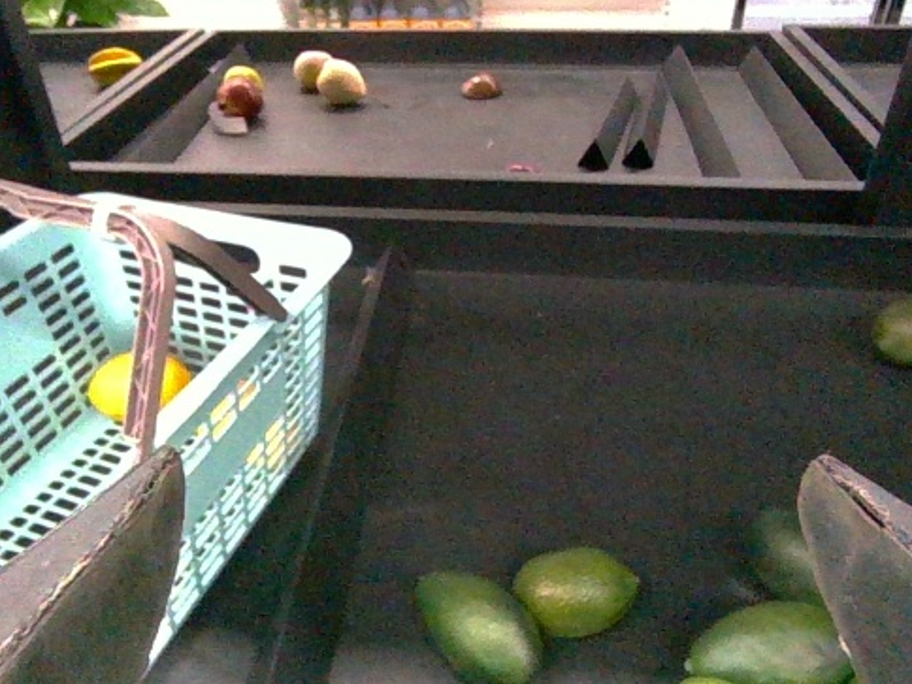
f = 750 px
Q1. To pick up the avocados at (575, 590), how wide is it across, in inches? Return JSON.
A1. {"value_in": 2.7}

